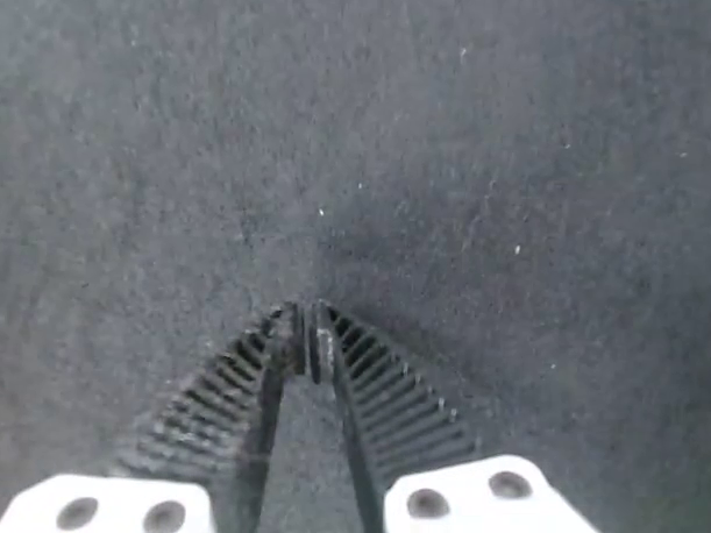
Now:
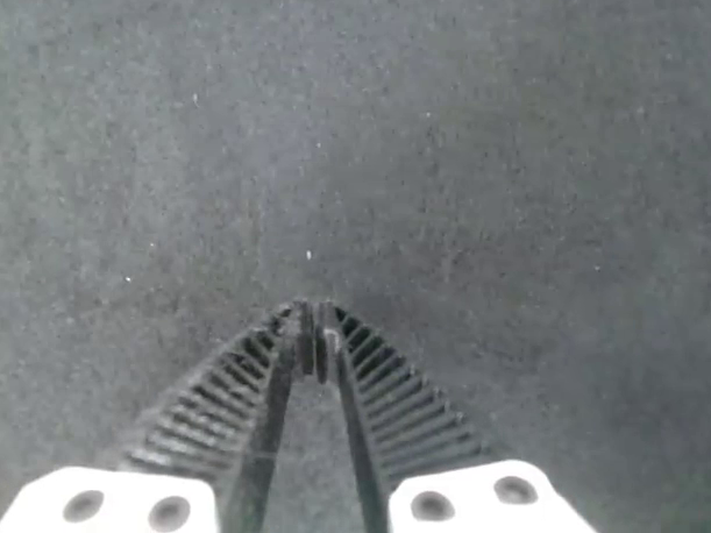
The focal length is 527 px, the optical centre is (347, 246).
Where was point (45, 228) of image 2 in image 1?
[250, 129]
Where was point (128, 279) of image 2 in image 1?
[319, 212]
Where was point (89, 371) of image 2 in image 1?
[240, 291]
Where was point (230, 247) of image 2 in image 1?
[439, 216]
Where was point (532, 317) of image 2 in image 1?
[699, 378]
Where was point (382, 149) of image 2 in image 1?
[627, 173]
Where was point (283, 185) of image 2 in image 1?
[516, 173]
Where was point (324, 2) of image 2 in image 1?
[627, 9]
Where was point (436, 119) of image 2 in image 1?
[689, 163]
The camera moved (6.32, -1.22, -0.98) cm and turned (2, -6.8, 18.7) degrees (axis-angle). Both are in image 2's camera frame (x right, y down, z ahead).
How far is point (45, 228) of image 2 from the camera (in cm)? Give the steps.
In image 1: (250, 129)
Lens distortion: small
Corrected for the turn = (250, 129) rotated by (-2, 6.8, -18.7) degrees = (284, 176)
Shift in x = 284 - 45 = 239 px
Pixels from centre = 284 - 347 = -63 px
Depth = (focal length * move right - pixels from centre * move ahead) / shift = (527 * 6.32 - (-63) * (-0.98)) / 239 = (3330.64 - 61.74) / 239 = 3268.9 / 239 = 13.7 cm
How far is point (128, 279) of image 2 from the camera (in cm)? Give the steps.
In image 1: (319, 212)
Lens distortion: small
Corrected for the turn = (319, 212) rotated by (-2, 6.8, -18.7) degrees = (374, 231)
Shift in x = 374 - 128 = 246 px
Pixels from centre = 374 - 347 = 27 px
Depth = (focal length * move right - pixels from centre * move ahead) / shift = (527 * 6.32 - 27 * (-0.98)) / 246 = (3330.64 - (-26.46)) / 246 = 3357.1 / 246 = 13.6 cm
